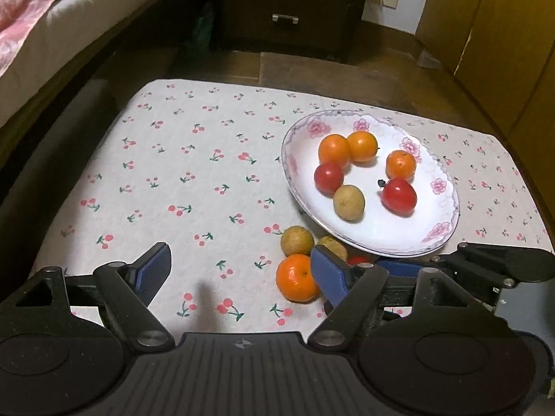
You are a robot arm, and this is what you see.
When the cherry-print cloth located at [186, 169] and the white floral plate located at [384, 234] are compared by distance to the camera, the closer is the white floral plate.
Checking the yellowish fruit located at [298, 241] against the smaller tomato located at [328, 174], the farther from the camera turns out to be the smaller tomato.
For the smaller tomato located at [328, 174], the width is 1.0 inches.
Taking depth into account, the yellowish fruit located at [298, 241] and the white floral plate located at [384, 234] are 3.5 inches apart.
